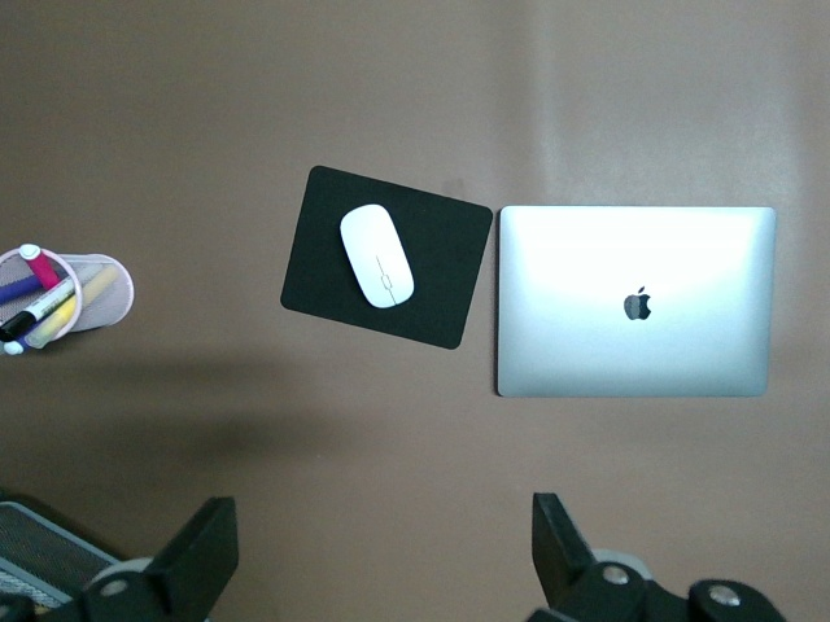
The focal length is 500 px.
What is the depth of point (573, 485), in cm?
57.4
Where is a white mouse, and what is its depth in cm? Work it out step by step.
Position in the image: (376, 253)
Opposite edges: (359, 208), (394, 304)
Apparent size = √((394 - 359)² + (304 - 208)²) = 102 px
Actual size ≈ 10.9 cm
Depth = focal length × actual size / apparent size = 500 × 10.9 / 102 = 53.4 cm
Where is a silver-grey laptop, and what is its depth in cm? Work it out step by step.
Position in the image: (627, 301)
Opposite edges: (499, 301), (770, 301)
Apparent size = 770 - 499 = 271 px
Actual size ≈ 30.0 cm
Depth = focal length × actual size / apparent size = 500 × 30.0 / 271 = 55.4 cm
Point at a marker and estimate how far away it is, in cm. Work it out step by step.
Position in the image: (30, 252)
Opposite edges: (24, 243), (54, 285)
Apparent size = √((54 - 24)² + (285 - 243)²) = 52 px
Actual size ≈ 4.7 cm
Depth = focal length × actual size / apparent size = 500 × 4.7 / 52 = 45.2 cm
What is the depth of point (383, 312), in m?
0.56
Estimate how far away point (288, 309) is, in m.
0.56
